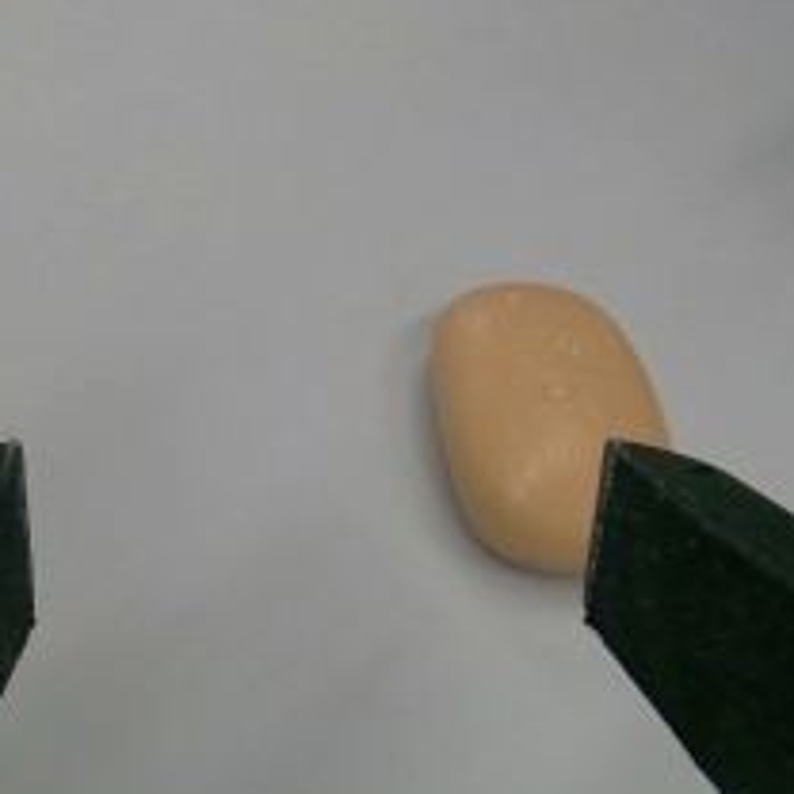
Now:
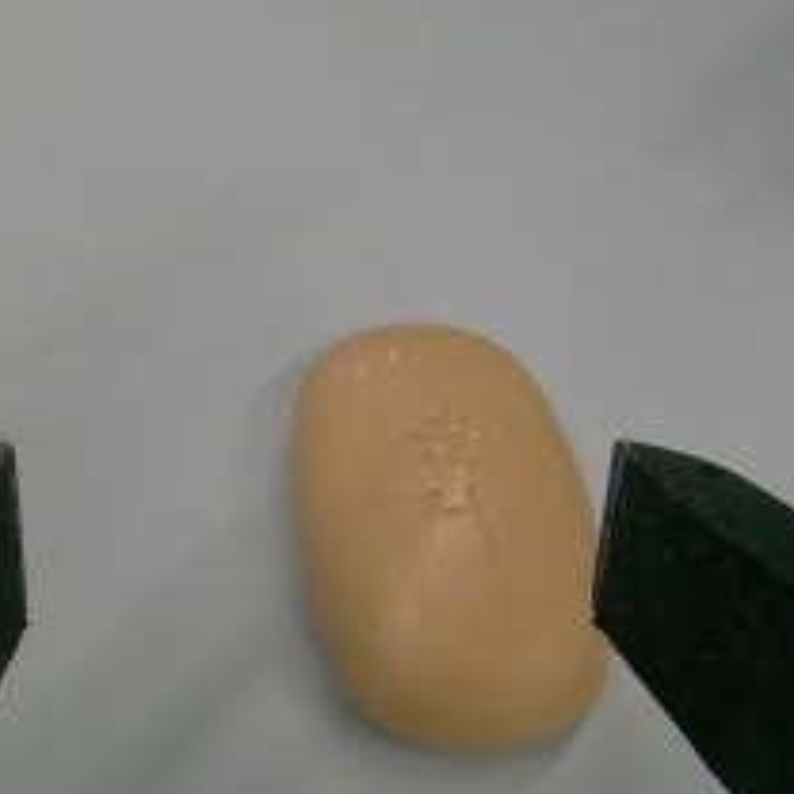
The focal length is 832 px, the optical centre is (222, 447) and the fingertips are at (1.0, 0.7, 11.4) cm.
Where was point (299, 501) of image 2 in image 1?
[437, 401]
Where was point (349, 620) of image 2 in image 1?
[483, 473]
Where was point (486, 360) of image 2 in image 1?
[583, 307]
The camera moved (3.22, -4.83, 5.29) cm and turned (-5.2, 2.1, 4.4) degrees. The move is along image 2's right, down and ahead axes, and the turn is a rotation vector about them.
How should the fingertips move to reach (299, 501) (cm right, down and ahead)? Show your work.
Match in image 1: (437, 401)
Lens distortion: small
With the camera's turn undone = (437, 401) rotated by (5.2, -2.1, -4.4) degrees = (400, 310)
Shift in y = 310 - 501 = -191 px
Pixels from centre = 310 - 447 = -137 px
Depth = (focal length · move down - pixels from centre · move ahead) / shift = (832 · (-4.83) - (-137) · 5.29) / (-191) = (-4018.56 - (-724.73)) / (-191) = -3293.83 / (-191) = 17.2 cm
Right of the camera = (x - centre x) · depth / focal length = (299 - 222) · 17.2 / 832 = 1.6 cm
Down from the camera = (y - centre y) · depth / focal length = (501 - 447) · 17.2 / 832 = 1.1 cm
From the fingertips = (right, down, depth) - fingertips = (1.6, 1.1, 17.2) - (1.0, 0.7, 11.4) = (0.6, 0.4, 5.8) cm
Would the fingertips close on that exact spot? no
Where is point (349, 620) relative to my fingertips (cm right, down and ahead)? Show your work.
Match in image 1: (483, 473)
Lens distortion: small
With the camera's turn undone = (483, 473) rotated by (5.2, -2.1, -4.4) degrees = (449, 379)
Shift in y = 379 - 620 = -241 px
Pixels from centre = 379 - 447 = -68 px
Depth = (focal length · move down - pixels from centre · move ahead) / shift = (832 · (-4.83) - (-68) · 5.29) / (-241) = (-4018.56 - (-359.72)) / (-241) = -3658.84 / (-241) = 15.2 cm
Right of the camera = (x - centre x) · depth / focal length = (349 - 222) · 15.2 / 832 = 2.3 cm
Down from the camera = (y - centre y) · depth / focal length = (620 - 447) · 15.2 / 832 = 3.2 cm
From the fingertips = (right, down, depth) - fingertips = (2.3, 3.2, 15.2) - (1.0, 0.7, 11.4) = (1.3, 2.5, 3.8) cm
Would the fingertips close on that exact spot? no
